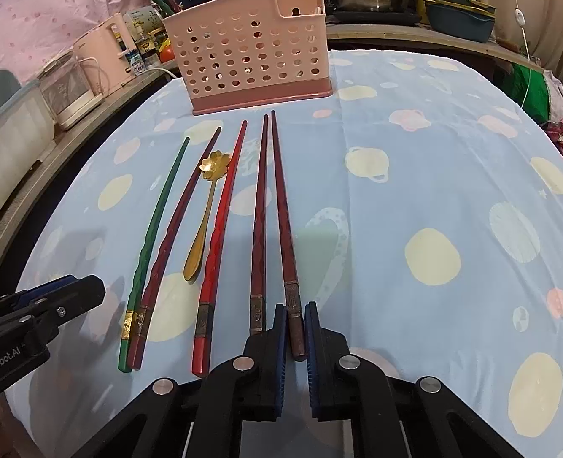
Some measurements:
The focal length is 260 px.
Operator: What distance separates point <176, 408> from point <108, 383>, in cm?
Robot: Roughly 11.1cm
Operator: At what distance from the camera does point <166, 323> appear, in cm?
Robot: Roughly 13.6cm
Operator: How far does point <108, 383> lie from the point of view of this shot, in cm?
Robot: Roughly 11.5cm
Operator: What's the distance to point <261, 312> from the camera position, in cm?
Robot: Roughly 12.7cm
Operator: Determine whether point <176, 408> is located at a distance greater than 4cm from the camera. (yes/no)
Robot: Yes
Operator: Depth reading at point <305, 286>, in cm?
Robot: Roughly 13.3cm
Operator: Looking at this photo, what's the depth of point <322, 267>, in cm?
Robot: Roughly 13.8cm
